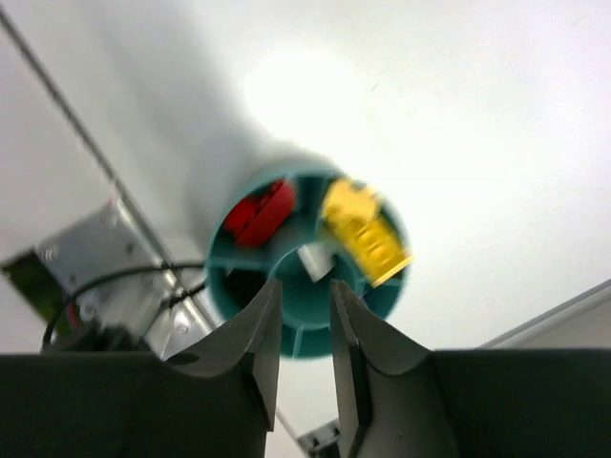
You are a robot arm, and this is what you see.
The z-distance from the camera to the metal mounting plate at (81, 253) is 31.3 centimetres.
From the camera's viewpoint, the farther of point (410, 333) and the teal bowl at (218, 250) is point (410, 333).
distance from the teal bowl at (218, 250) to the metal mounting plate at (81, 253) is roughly 13.1 centimetres
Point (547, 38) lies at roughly 33.7 centimetres from the camera.
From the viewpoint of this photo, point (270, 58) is 31.2 centimetres away.
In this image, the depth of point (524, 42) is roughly 33.6 centimetres.
